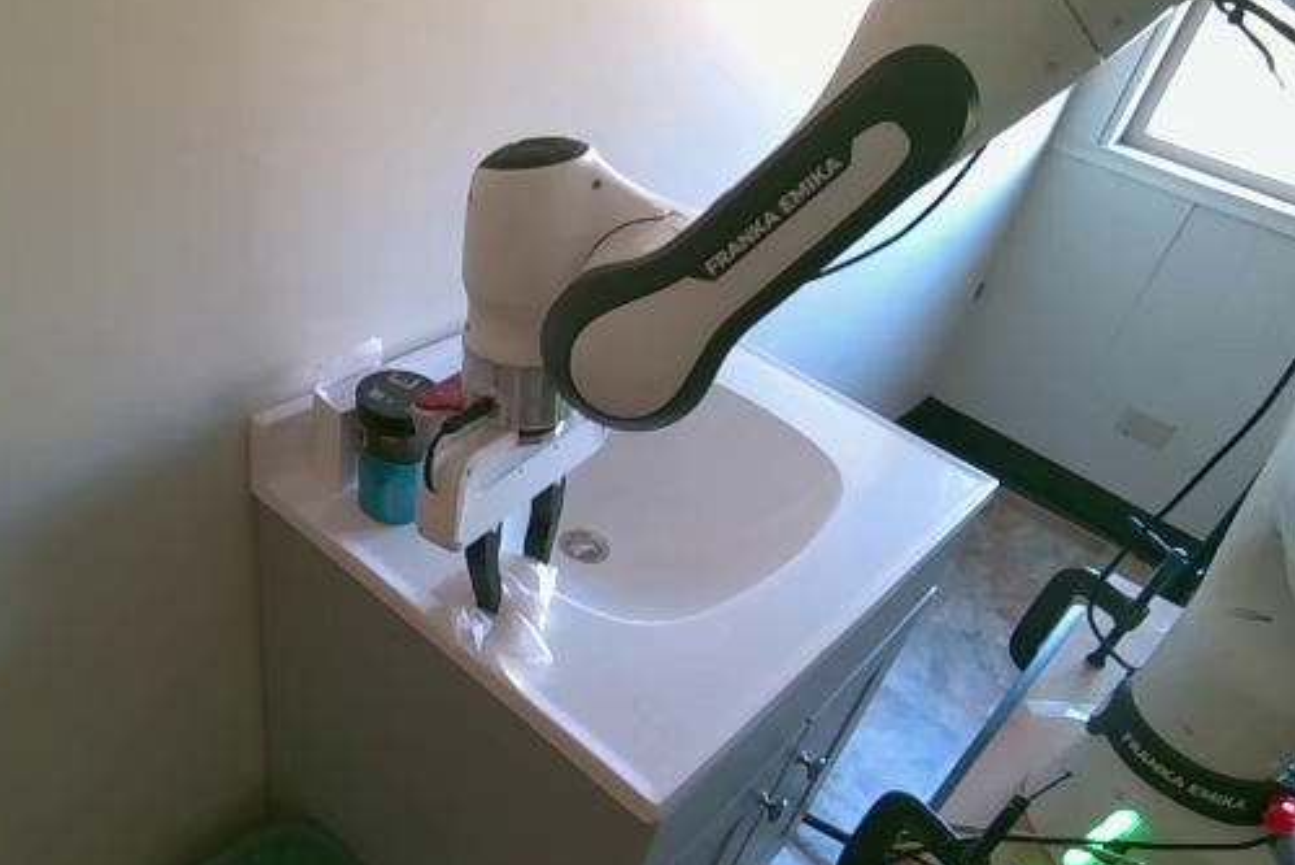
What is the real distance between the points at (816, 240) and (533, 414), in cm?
23.4
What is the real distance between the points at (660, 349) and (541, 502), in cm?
28.3
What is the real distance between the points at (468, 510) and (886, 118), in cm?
34.9
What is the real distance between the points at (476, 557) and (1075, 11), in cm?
48.6
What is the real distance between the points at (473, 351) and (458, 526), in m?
0.12
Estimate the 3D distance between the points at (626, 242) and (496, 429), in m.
0.16
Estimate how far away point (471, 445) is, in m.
0.69
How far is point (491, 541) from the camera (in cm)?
76.7
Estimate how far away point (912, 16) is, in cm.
49.3
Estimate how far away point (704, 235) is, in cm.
53.3
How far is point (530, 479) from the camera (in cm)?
76.2
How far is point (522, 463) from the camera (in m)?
0.74
